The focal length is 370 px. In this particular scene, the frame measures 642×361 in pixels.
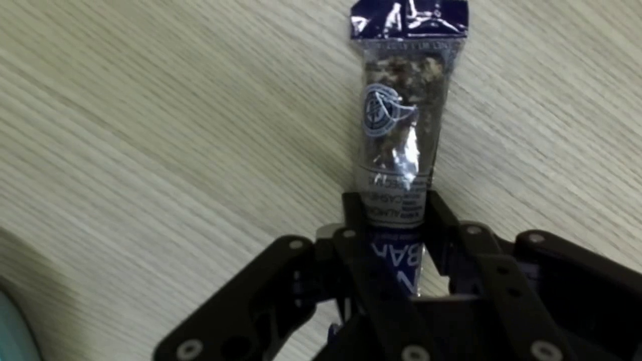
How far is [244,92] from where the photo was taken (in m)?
0.164

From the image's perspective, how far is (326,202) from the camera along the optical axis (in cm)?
17.5

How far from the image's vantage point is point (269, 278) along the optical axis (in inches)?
4.05

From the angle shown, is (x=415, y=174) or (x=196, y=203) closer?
(x=415, y=174)

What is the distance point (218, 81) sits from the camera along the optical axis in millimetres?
163

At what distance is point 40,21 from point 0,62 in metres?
0.028

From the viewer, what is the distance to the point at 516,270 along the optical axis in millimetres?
96

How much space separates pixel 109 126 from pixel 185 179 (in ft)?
0.138

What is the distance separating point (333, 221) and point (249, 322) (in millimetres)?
94

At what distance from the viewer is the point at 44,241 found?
18.7 cm

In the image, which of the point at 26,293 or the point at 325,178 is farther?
the point at 26,293

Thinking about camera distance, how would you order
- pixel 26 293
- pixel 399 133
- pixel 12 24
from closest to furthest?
1. pixel 399 133
2. pixel 12 24
3. pixel 26 293

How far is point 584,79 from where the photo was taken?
0.512 feet

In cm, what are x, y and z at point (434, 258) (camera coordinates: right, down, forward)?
(4.4, 3.3, 14.7)

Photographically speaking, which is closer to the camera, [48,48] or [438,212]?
[438,212]

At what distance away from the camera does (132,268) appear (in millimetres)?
189

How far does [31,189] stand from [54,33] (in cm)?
7.7

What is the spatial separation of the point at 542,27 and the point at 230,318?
0.529 ft

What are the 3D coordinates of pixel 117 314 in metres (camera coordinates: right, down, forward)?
(-0.111, 0.074, 0.196)

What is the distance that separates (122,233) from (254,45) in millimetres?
114

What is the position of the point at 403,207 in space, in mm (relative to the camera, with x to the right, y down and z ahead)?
(31, 13, 146)

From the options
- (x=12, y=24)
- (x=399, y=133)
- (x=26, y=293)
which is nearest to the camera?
(x=399, y=133)

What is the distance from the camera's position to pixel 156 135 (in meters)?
0.171
